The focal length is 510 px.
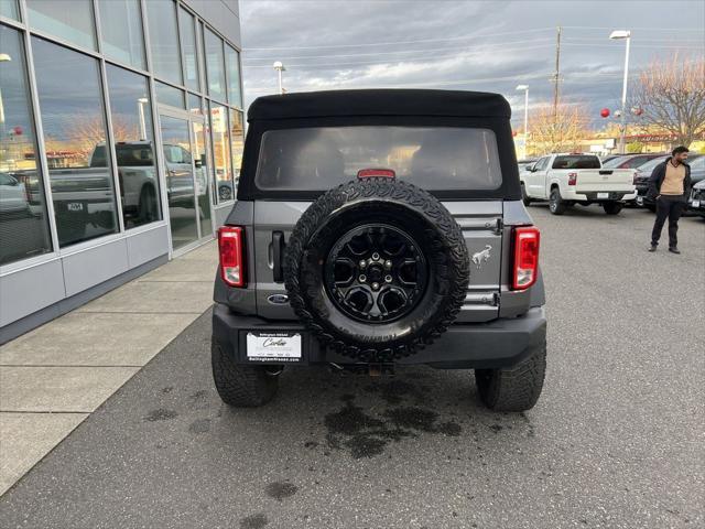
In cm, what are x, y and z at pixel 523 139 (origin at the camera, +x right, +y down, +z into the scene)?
(1774, -1295, 5247)

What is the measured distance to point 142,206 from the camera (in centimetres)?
816

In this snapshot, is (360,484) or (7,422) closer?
(360,484)

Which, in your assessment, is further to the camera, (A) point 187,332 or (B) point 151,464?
(A) point 187,332

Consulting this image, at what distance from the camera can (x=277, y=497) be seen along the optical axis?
2539mm

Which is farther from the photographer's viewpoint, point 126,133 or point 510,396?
point 126,133

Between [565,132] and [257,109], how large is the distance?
5366 cm

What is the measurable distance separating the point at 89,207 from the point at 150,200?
187 cm

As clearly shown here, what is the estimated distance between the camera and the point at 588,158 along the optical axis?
15469 mm

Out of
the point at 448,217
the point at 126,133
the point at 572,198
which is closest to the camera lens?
the point at 448,217

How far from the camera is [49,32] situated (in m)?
5.84

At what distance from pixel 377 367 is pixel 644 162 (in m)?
17.5

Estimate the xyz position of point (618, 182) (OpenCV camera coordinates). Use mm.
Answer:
(7242, -2234, 13789)

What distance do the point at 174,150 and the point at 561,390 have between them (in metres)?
8.10

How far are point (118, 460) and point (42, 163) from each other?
4.04 metres

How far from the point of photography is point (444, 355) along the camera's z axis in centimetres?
271

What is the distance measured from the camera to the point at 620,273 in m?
7.52

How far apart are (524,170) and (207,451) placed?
62.1ft

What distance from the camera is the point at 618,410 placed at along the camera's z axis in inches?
134

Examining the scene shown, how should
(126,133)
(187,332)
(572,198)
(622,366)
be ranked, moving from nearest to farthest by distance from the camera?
(622,366) → (187,332) → (126,133) → (572,198)

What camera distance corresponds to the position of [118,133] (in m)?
7.41

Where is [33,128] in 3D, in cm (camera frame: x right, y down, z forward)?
(-346, -148, 550)

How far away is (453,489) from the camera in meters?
2.59
